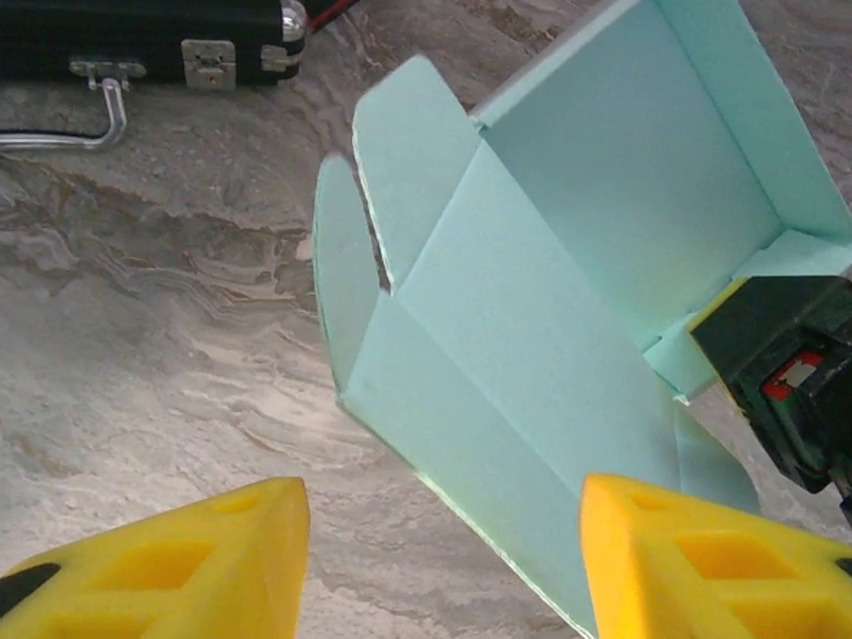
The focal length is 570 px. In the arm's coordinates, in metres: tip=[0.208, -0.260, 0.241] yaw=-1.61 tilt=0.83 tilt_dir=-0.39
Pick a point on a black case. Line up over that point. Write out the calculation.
Black case: at (186, 15)
Where the gripper would land: (291, 489)
Error right in the image ~ -0.077 m
Error up in the image ~ 0.226 m
Image right, in the arm's axes = (cos(yaw), sin(yaw)) = (cos(-1.61), sin(-1.61)) = (-0.039, -0.999)
Image up, in the arm's axes = (-sin(yaw), cos(yaw)) = (0.999, -0.039)
Move = error right * image right + error up * image up = -0.077 * (-0.039, -0.999) + 0.226 * (0.999, -0.039) = (0.229, 0.068) m
New position = tip + move = (0.208, -0.260) + (0.229, 0.068) = (0.437, -0.192) m
Length of the move = sqrt(0.229**2 + 0.068**2) = 0.239 m
Lined up to begin with (within 0.02 m)? 0.239 >= 0.02, so no
